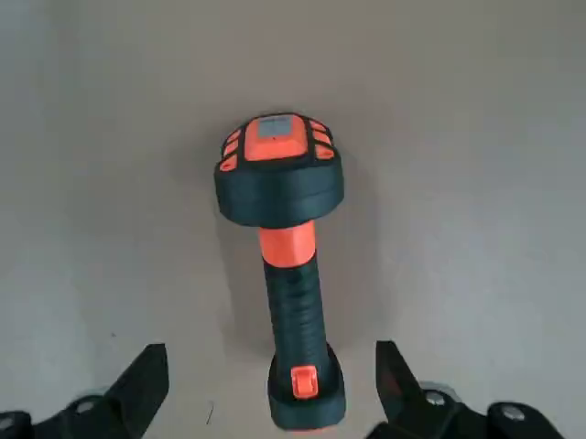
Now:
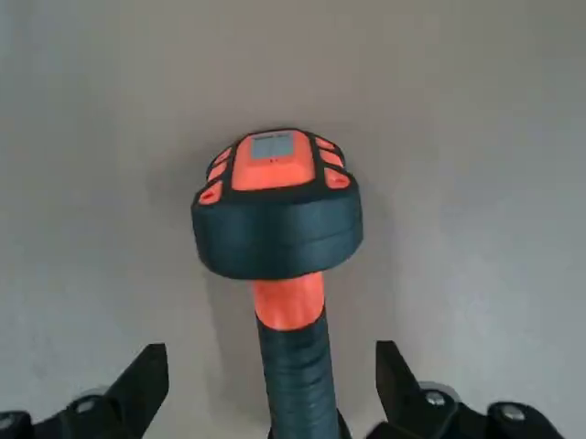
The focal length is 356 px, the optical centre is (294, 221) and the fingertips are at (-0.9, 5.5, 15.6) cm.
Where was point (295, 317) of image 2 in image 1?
[293, 257]
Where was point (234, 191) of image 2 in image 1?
[247, 161]
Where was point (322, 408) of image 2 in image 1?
[314, 327]
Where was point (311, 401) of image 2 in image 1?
[306, 321]
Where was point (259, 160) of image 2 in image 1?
[264, 138]
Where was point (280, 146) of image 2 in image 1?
[281, 127]
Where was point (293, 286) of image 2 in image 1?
[291, 232]
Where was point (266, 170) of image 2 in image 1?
[270, 145]
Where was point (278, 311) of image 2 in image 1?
[280, 252]
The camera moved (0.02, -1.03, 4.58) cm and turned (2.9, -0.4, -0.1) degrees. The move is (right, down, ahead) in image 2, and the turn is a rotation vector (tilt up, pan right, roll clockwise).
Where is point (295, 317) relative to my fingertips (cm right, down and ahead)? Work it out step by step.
In image 1: (293, 257)
Lens distortion: small
Without the rotation = (293, 257) rotated by (-2.9, 0.4, 0.1) degrees = (295, 275)
Shift in y = 275 - 317 = -42 px
Pixels from centre = 275 - 221 = 54 px
Depth = (focal length × move down - pixels from centre × move ahead) / shift = (356 × (-1.03) - 54 × 4.58) / (-42) = (-366.68 - 247.32) / (-42) = -614 / (-42) = 14.6 cm
Right of the camera = (x - centre x) × depth / focal length = (295 - 294) × 14.6 / 356 = 0.0 cm
Down from the camera = (y - centre y) × depth / focal length = (317 - 221) × 14.6 / 356 = 3.9 cm
Offset = (right, down, depth) - fingertips = (0.0, 3.9, 14.6) - (-0.9, 5.5, 15.6) = (0.9, -1.6, -1.0) cm
Between the fingers? maybe
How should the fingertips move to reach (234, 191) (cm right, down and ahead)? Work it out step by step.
In image 1: (247, 161)
Lens distortion: small
Without the rotation = (247, 161) rotated by (-2.9, 0.4, 0.1) degrees = (250, 179)
Shift in x = 250 - 234 = 16 px
Pixels from centre = 250 - 294 = -44 px
Depth = (focal length × move right - pixels from centre × move ahead) / shift = (356 × 0.02 - (-44) × 4.58) / 16 = (7.12 - (-201.52)) / 16 = 208.64 / 16 = 13.0 cm
Right of the camera = (x - centre x) × depth / focal length = (234 - 294) × 13.0 / 356 = -2.2 cm
Down from the camera = (y - centre y) × depth / focal length = (191 - 221) × 13.0 / 356 = -1.1 cm
Offset = (right, down, depth) - fingertips = (-2.2, -1.1, 13.0) - (-0.9, 5.5, 15.6) = (-1.3, -6.6, -2.6) cm
Between the fingers? no
